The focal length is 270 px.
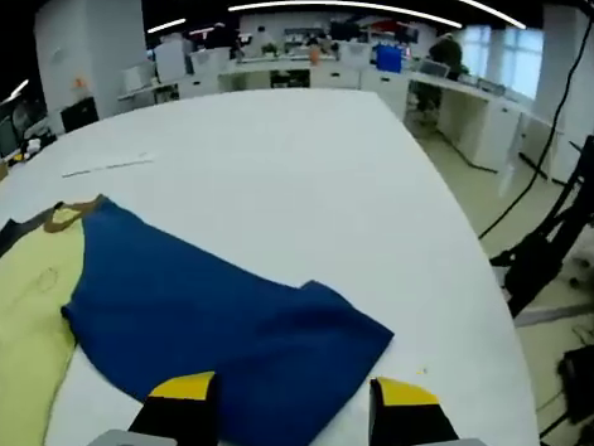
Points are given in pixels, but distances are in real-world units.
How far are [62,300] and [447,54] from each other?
4200 millimetres

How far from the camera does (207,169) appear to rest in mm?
351

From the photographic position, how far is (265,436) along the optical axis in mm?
97

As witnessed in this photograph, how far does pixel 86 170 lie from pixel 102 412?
51.3 cm

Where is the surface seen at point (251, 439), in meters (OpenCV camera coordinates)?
(-0.021, 0.102, 0.096)

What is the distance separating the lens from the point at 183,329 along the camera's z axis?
0.506 feet

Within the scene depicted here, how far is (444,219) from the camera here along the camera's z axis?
247 mm

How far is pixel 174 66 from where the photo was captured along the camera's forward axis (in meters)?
1.926

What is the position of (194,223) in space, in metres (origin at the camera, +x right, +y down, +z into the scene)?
(-0.101, -0.001, 0.254)

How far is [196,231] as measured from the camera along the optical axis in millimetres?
244

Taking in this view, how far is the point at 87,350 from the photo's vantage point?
13.5cm

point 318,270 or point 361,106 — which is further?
point 361,106

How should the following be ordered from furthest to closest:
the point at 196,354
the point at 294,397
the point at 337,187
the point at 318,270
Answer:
the point at 337,187, the point at 318,270, the point at 196,354, the point at 294,397

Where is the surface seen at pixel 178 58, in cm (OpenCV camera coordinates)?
(-102.0, -150.4, 188.9)

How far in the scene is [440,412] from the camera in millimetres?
63

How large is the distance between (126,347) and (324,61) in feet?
7.634

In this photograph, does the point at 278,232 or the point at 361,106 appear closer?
the point at 278,232

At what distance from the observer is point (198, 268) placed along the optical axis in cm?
20.0

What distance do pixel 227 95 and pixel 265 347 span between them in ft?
2.971

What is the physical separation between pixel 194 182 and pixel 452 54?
403.3 centimetres

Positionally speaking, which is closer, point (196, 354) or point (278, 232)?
point (196, 354)

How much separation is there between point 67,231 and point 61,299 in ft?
0.442

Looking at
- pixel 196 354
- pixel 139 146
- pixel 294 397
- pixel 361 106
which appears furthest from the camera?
pixel 361 106
